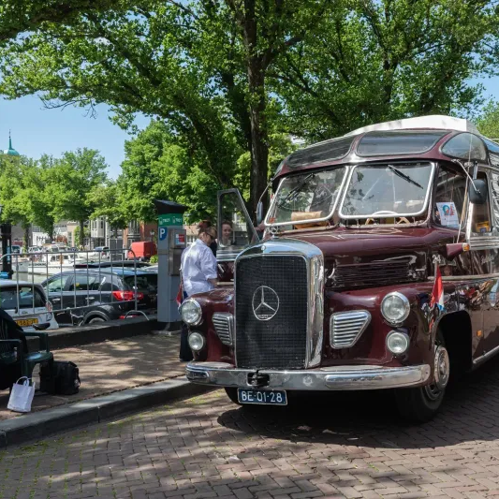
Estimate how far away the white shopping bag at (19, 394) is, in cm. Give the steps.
Endpoints: (26, 376), (18, 412)
Actual size ≈ 37.3 cm
Size in the image = √((26 − 18)² + (412 − 376)²) = 37 px
Focal length ≈ 690 px
Distance = focal length × actual size / size in the image = 690 × 37.3 / 37 = 695.6 cm
